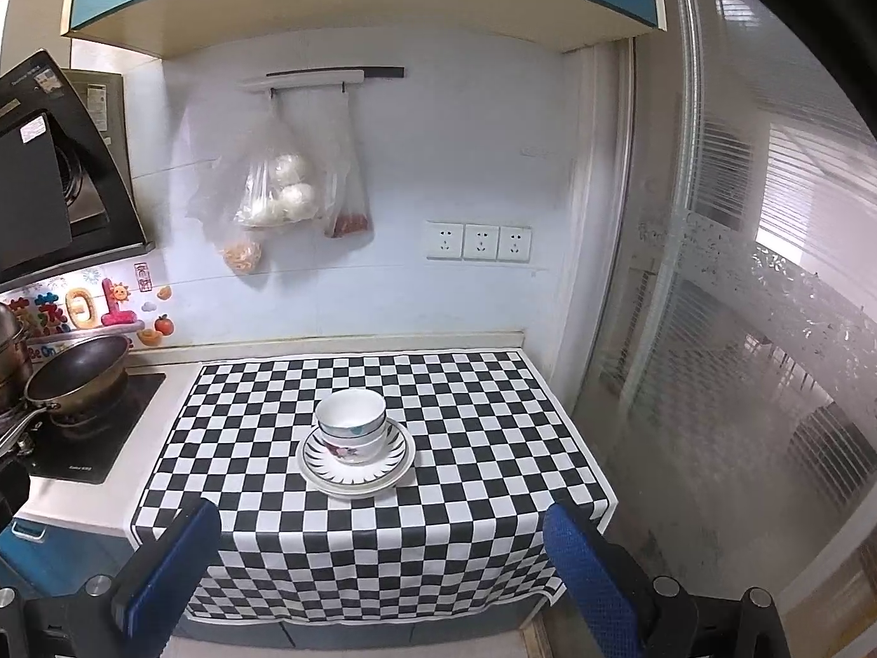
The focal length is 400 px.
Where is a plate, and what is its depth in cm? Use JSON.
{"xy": [325, 472], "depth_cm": 64.4}
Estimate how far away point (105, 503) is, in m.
0.593
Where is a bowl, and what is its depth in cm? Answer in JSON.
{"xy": [353, 412], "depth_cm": 63.4}
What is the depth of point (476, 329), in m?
1.037
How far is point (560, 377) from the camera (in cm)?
94.8
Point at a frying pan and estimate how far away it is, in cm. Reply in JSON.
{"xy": [91, 360], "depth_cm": 81.6}
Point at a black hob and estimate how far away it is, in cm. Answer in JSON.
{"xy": [81, 449], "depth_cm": 69.9}
